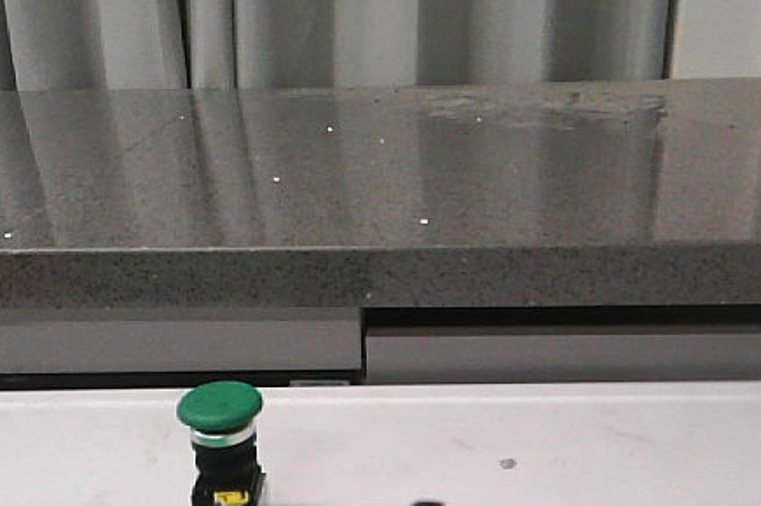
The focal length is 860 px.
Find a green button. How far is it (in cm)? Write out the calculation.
Location: (222, 405)
Opposite edges: (177, 406), (260, 406)
Apparent size = 260 − 177 = 83 px
Real size ≈ 3.8 cm
Distance from the camera = focal length × real size ÷ apparent size = 860 × 3.8 ÷ 83 = 39.4 cm
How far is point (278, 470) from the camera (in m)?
0.479
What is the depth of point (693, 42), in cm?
107.9
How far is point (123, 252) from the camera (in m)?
0.520
